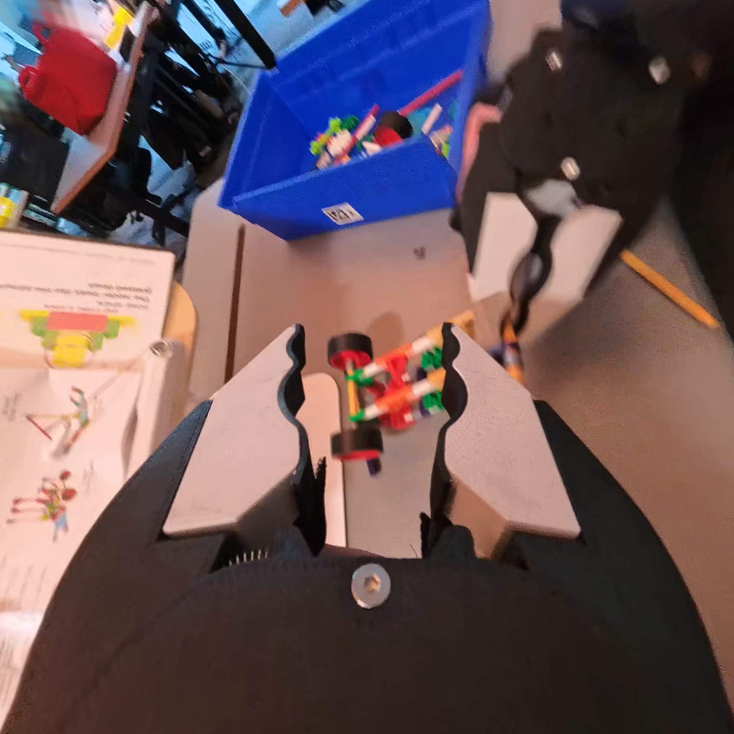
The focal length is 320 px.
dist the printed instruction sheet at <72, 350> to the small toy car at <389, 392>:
230 mm
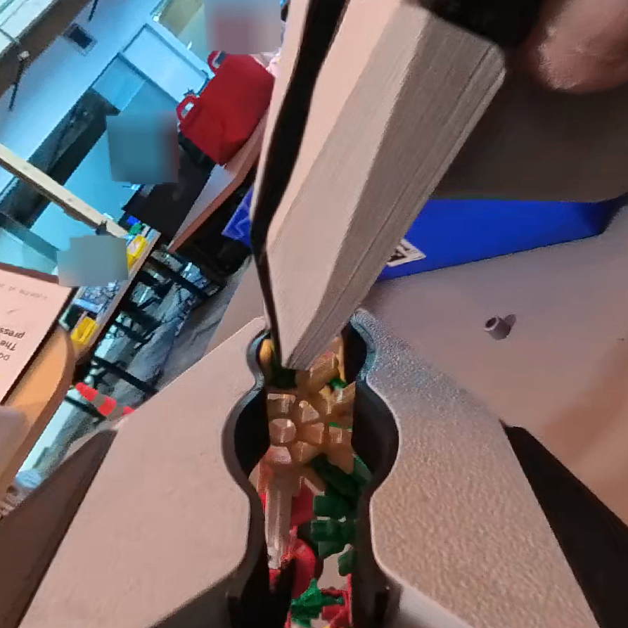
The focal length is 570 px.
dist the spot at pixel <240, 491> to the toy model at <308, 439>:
45 mm
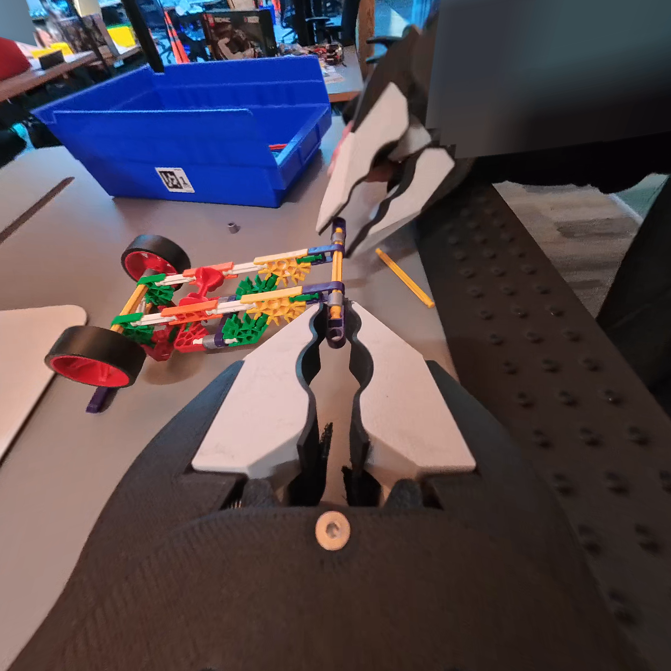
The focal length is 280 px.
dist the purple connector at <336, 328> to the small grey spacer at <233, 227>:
247 mm
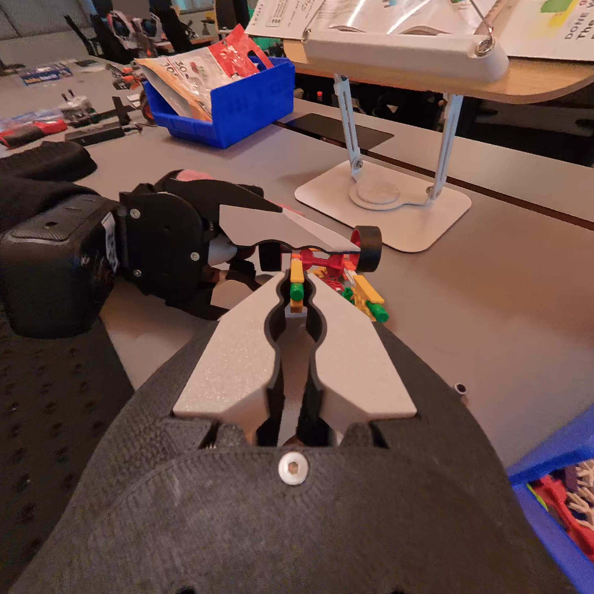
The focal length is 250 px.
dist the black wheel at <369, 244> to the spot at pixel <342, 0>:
272 mm
